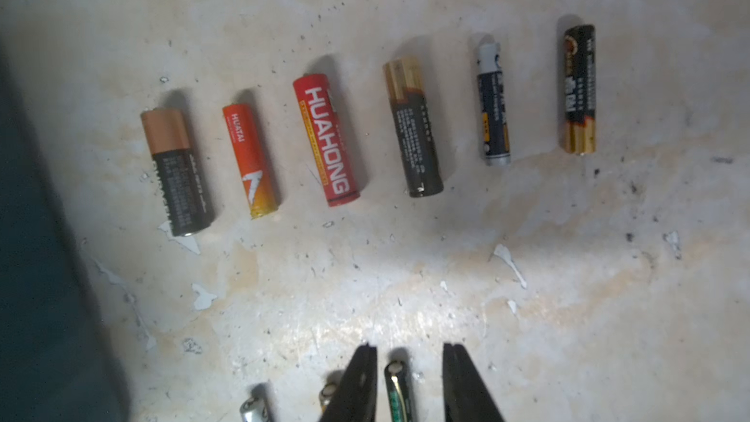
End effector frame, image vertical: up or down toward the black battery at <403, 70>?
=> up
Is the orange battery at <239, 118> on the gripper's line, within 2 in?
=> No.
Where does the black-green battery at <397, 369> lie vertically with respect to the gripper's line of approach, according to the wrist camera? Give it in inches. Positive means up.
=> -1.6
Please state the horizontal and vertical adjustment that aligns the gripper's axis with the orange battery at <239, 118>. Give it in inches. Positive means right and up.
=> -2.6, 2.0
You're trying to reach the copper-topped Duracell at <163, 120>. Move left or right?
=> left
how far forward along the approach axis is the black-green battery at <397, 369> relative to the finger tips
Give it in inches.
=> 1.1
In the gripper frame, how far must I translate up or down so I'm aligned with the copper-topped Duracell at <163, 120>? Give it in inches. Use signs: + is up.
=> 2.0
